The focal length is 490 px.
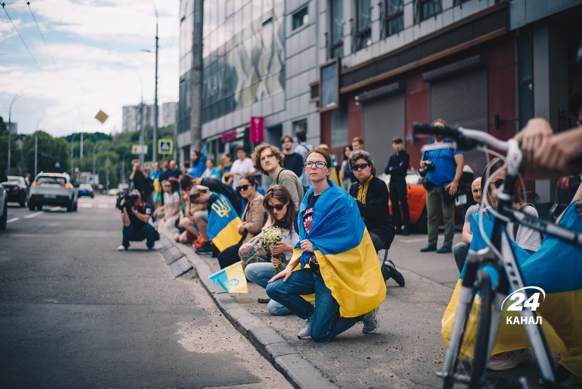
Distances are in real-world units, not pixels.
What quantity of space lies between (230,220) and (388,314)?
3246mm

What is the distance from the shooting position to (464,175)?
402 inches

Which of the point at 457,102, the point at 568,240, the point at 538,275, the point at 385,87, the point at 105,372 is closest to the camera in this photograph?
the point at 568,240

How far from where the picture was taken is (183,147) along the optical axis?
1602 inches

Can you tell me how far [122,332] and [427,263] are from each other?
15.3 feet

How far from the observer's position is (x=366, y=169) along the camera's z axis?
5.88 m

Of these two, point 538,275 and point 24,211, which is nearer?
point 538,275

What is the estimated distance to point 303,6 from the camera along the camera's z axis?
20.8 meters

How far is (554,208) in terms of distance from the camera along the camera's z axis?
12.4 feet

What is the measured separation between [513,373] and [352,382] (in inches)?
41.2

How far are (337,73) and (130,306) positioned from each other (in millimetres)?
14218

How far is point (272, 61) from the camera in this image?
23891 mm

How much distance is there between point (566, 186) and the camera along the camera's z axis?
3.87 metres

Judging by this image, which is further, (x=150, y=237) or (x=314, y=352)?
(x=150, y=237)

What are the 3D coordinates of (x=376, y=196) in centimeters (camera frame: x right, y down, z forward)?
(100, 2, 577)

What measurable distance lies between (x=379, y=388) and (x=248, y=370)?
1039 millimetres

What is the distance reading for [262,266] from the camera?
16.3 ft

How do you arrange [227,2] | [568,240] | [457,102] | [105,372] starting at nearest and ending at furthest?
1. [568,240]
2. [105,372]
3. [457,102]
4. [227,2]

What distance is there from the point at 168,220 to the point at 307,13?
1224 cm

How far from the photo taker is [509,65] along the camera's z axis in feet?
37.6

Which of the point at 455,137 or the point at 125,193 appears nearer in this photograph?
the point at 455,137

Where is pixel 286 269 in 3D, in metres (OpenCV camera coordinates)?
(-0.04, 0.64, 4.20)

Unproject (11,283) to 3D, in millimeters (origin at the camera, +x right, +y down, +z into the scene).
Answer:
(-3637, 1158, 6410)
